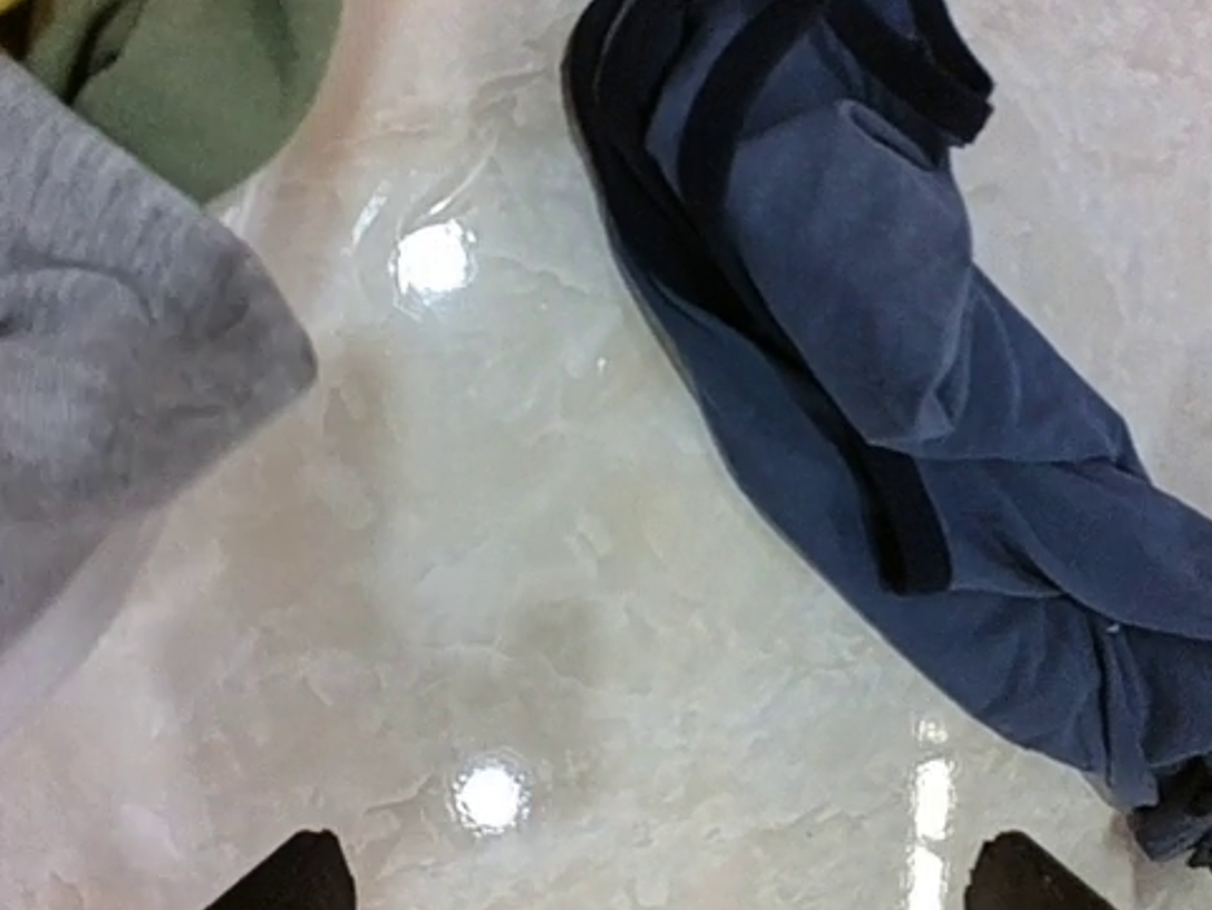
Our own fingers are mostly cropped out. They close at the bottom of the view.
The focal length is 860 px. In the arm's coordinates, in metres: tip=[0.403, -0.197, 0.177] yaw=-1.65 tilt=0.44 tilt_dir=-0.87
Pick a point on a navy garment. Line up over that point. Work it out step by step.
Navy garment: pixel (1041, 535)
Going straight down, the gripper lands at: (478, 548)
Error right in the picture: about 0.191 m
Error up in the picture: about -0.005 m
Picture right, in the arm's axes = (cos(yaw), sin(yaw)) = (cos(-1.65), sin(-1.65)) = (-0.079, -0.997)
Picture up, in the arm's axes = (-sin(yaw), cos(yaw)) = (0.997, -0.079)
Move = error right * picture right + error up * picture up = 0.191 * (-0.079, -0.997) + (-0.005) * (0.997, -0.079) = (-0.020, -0.190) m
New position = tip + move = (0.403, -0.197) + (-0.020, -0.190) = (0.383, -0.387) m
Length of the move = sqrt((-0.020)^2 + (-0.190)^2) = 0.191 m
Already lined up (within 0.02 m)? 0.191 >= 0.02, so no
